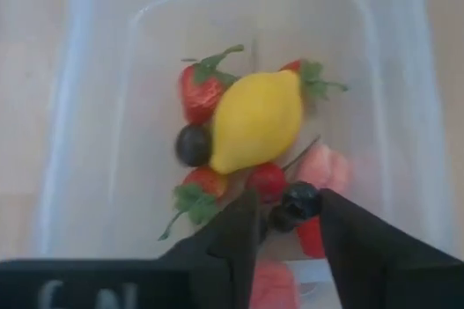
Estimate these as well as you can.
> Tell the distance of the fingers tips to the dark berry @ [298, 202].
roughly 0.4 centimetres
